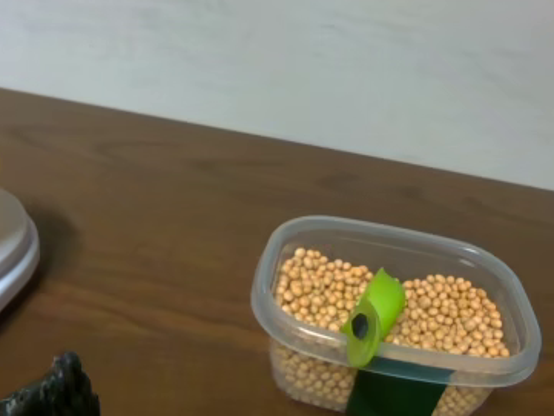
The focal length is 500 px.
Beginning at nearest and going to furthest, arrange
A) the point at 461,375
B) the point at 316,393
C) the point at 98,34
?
the point at 461,375 → the point at 316,393 → the point at 98,34

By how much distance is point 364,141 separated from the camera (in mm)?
611

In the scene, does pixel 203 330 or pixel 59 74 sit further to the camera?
pixel 59 74

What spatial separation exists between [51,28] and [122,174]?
0.722 ft

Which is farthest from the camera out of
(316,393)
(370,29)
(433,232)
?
(370,29)

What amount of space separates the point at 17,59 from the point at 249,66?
0.271m

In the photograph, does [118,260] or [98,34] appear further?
[98,34]

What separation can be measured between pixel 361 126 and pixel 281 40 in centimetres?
13.7

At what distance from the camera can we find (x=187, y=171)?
52.0cm

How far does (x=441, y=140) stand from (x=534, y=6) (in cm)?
17.5

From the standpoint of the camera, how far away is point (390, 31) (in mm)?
545

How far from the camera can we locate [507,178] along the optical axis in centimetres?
61.3

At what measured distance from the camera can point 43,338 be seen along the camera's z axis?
31.3 centimetres

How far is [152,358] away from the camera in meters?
0.308

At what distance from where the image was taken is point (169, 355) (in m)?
0.311

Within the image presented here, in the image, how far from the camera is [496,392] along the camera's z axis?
31.4cm

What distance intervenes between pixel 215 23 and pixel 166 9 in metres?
0.054

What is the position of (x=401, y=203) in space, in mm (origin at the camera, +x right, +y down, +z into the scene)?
(134, -5, 524)

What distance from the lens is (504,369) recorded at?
234mm

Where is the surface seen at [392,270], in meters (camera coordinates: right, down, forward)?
(0.079, 0.043, 0.333)

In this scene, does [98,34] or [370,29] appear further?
[98,34]

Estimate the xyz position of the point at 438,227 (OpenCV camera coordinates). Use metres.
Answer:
(0.165, 0.020, 0.495)

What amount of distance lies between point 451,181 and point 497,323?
33.8 centimetres
